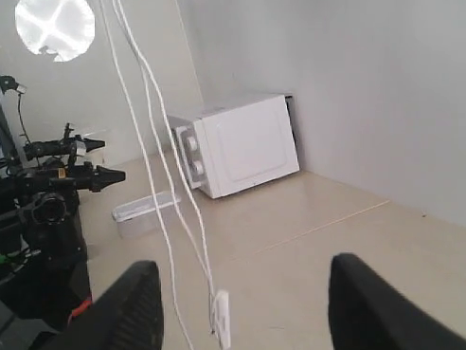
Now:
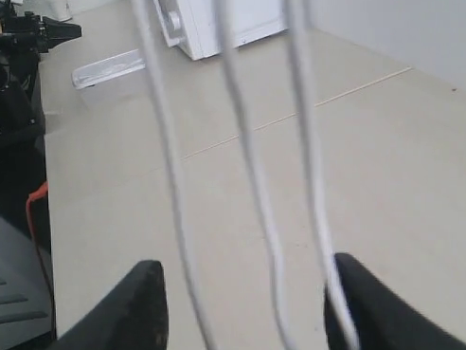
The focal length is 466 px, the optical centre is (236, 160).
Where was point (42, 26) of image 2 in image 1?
[96, 172]
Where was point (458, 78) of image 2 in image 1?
[425, 207]
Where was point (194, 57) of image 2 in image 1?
[213, 196]
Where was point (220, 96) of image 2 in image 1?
[235, 225]
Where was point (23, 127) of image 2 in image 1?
[69, 254]
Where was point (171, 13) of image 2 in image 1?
[196, 162]
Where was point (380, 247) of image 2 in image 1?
hidden
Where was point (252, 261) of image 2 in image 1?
[264, 344]
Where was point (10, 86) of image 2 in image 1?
[65, 219]
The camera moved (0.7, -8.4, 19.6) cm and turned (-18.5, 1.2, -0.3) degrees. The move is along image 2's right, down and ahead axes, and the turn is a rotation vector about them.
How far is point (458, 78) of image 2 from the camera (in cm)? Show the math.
Same point in image 1: (425, 207)
Lens distortion: small
With the camera's turn undone = (425, 207) rotated by (18.5, -1.2, 0.3) degrees = (417, 56)
Disparity in x = 417 - 458 = -41 px
Pixels from centre = 417 - 236 = 181 px
Depth = (focal length * move right - pixels from centre * move ahead) / disparity = (466 * 0.7 - 181 * 19.6) / (-41) = (326.2 - 3547.6) / (-41) = -3221.4 / (-41) = 78.6 cm
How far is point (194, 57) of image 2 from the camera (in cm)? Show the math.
Same point in image 1: (213, 196)
Lens distortion: small
With the camera's turn undone = (213, 196) rotated by (18.5, -1.2, 0.3) degrees = (203, 43)
Disparity in y = 43 - 57 = -14 px
Pixels from centre = 43 - 160 = -117 px
Depth = (focal length * move down - pixels from centre * move ahead) / disparity = (466 * (-8.4) - (-117) * 19.6) / (-14) = (-3914.4 - (-2293.2)) / (-14) = -1621.2 / (-14) = 115.8 cm
